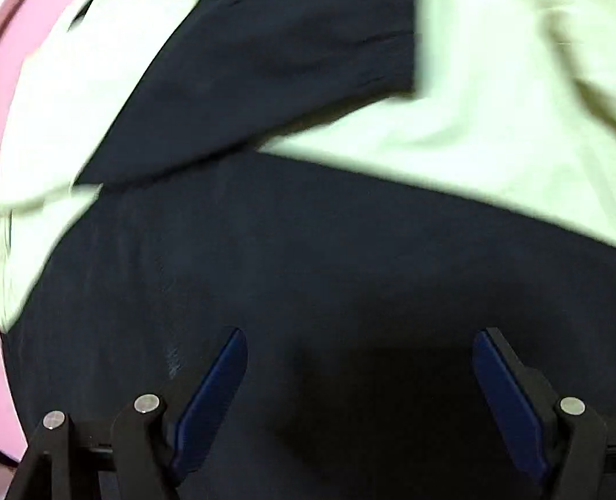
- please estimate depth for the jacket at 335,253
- 18.6 cm.
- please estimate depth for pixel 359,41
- 18.9 cm.
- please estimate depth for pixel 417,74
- 17.9 cm.
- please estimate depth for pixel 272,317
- 19.5 cm.
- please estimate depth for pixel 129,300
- 22.8 cm.
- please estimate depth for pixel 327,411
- 18.4 cm.
